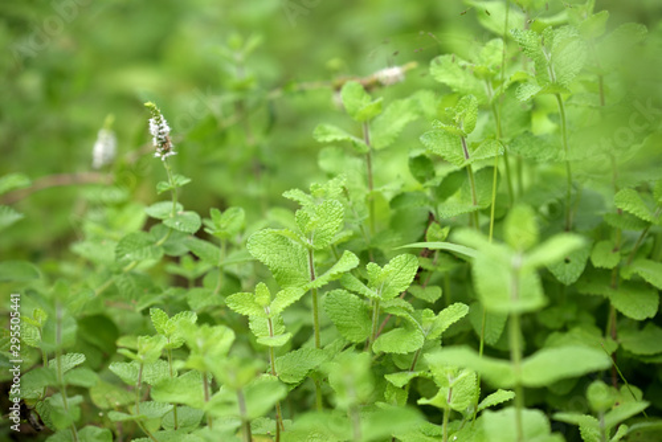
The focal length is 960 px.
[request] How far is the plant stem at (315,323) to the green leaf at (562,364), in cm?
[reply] Approximately 15.2 centimetres
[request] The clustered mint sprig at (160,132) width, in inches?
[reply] Approximately 0.4 inches
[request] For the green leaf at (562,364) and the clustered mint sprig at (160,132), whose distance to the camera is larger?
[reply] The clustered mint sprig
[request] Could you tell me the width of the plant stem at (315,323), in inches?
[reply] Approximately 0.1 inches
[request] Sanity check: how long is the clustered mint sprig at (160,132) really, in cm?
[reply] Approximately 3.2 centimetres
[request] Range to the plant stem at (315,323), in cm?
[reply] Approximately 51.2 centimetres
